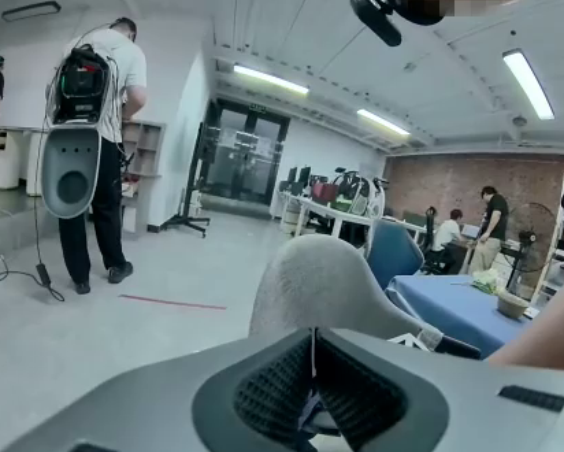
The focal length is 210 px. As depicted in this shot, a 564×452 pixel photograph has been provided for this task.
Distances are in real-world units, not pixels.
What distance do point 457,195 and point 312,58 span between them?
12.844ft

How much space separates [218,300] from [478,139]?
528.1 cm

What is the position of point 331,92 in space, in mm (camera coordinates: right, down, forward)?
(884, -2550, 3459)

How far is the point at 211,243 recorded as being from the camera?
8.964 feet

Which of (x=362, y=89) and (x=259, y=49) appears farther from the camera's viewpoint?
(x=362, y=89)

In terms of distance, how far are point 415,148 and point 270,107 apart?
148.47 inches

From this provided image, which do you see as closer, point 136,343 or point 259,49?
point 136,343

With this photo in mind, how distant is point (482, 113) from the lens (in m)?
2.312

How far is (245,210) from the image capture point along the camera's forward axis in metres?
5.201

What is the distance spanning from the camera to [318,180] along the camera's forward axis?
3.205m

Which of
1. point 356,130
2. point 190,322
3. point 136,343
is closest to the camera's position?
point 136,343

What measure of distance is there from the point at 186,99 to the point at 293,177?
2902 mm

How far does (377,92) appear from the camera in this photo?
320.4 cm

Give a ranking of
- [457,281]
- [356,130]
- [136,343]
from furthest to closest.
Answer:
[356,130], [136,343], [457,281]

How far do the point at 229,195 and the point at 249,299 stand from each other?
3.881 meters

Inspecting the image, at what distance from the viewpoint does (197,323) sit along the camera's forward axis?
120.9cm

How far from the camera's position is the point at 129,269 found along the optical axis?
1.542 metres

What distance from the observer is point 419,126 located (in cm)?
387.9

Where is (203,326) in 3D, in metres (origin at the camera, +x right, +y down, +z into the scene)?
(-0.499, 0.617, 1.196)

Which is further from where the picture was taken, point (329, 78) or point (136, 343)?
point (329, 78)

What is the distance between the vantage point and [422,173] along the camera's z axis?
14.263ft

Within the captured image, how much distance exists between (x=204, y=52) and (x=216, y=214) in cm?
307.2

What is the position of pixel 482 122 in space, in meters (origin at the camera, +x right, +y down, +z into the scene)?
(3.653, -1.985, 2.556)
